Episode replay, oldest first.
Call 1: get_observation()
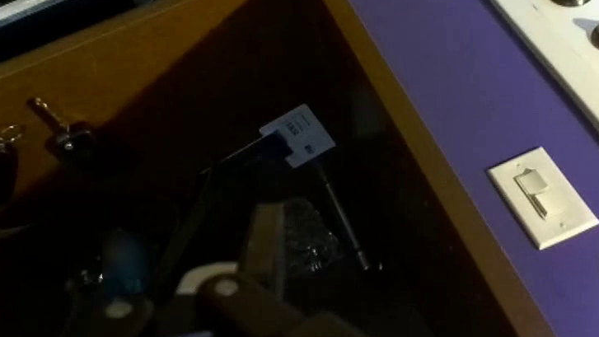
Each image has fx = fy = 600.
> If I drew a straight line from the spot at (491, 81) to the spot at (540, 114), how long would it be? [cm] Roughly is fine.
8
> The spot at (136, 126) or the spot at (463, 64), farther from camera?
spot at (463, 64)
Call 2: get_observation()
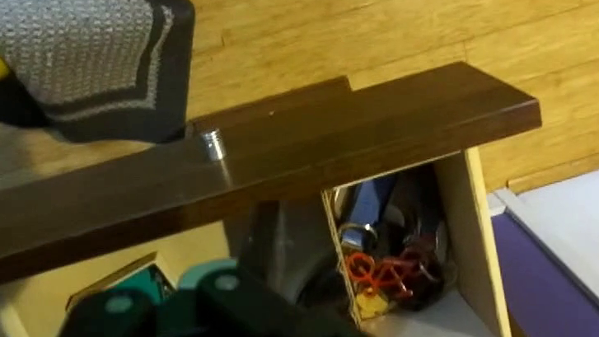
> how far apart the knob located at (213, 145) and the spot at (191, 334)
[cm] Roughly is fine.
23
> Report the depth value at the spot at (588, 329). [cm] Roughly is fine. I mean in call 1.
56
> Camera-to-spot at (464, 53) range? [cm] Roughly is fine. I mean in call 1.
84
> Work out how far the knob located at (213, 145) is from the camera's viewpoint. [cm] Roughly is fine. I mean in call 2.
34
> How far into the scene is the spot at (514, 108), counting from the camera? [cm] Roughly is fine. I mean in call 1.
77
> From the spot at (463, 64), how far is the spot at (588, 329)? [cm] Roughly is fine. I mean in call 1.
41
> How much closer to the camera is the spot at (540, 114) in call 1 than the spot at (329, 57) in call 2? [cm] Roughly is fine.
63
